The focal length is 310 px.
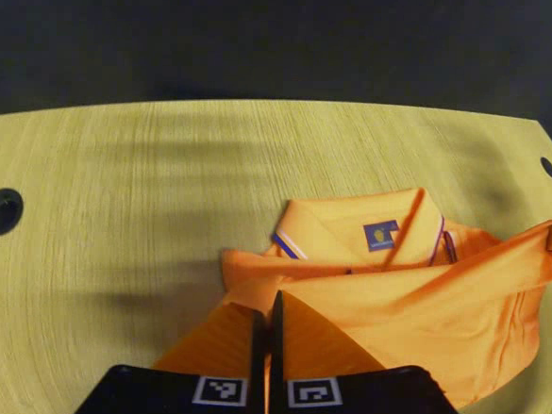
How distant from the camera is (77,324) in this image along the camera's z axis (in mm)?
184

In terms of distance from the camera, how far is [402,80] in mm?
324

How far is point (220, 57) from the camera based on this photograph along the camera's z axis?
0.257 meters

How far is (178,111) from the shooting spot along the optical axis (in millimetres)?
301

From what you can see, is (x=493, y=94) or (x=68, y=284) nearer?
(x=68, y=284)

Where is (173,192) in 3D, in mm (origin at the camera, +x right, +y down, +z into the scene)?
(-92, -13, 258)

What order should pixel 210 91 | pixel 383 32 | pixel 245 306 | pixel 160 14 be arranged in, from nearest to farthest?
1. pixel 245 306
2. pixel 160 14
3. pixel 383 32
4. pixel 210 91

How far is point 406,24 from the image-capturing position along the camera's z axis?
0.233 metres

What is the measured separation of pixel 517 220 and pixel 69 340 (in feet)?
1.752

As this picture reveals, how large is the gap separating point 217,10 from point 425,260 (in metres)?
0.323

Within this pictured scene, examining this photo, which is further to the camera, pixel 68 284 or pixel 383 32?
pixel 383 32

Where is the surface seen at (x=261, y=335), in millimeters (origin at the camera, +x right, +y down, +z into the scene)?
(-5, 58, 109)

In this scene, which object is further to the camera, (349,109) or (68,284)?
(349,109)

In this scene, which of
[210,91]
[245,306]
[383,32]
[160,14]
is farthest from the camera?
[210,91]

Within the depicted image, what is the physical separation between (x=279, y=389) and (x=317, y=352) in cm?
2.7

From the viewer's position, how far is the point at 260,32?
234 mm

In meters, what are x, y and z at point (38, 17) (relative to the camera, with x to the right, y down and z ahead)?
(-0.214, -0.181, 0.150)

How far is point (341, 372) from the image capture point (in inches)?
3.21

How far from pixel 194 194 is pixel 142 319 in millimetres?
130

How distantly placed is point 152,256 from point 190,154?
0.389 ft

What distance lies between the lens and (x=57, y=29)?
0.566 ft

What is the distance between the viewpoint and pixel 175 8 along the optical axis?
0.621ft

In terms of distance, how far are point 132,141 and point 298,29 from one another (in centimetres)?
20.7
